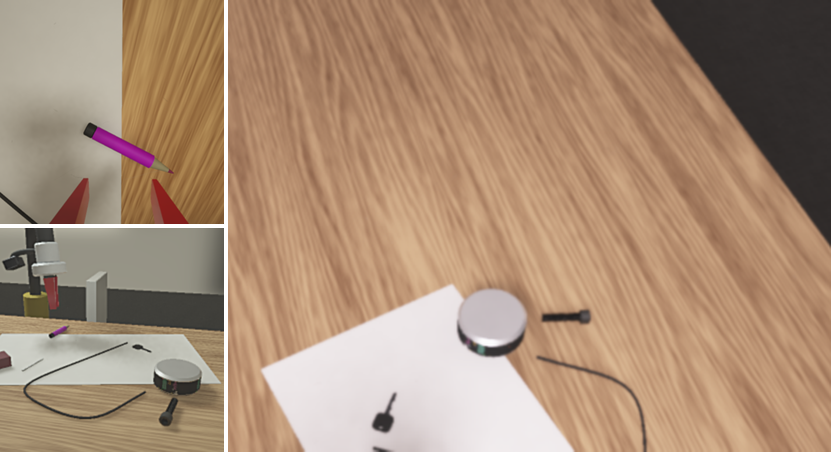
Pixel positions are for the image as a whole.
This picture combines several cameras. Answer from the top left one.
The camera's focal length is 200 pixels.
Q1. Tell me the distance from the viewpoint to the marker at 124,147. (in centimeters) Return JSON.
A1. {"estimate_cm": 17.7}

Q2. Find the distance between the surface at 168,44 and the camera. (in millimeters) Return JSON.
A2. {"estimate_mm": 152}

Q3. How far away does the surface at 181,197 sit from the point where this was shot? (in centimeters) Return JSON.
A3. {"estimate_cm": 20.3}

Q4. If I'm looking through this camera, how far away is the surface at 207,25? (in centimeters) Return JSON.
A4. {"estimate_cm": 14.2}

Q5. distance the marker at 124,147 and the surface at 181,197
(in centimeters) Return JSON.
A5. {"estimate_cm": 8.7}

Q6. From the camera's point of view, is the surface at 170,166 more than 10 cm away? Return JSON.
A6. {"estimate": true}

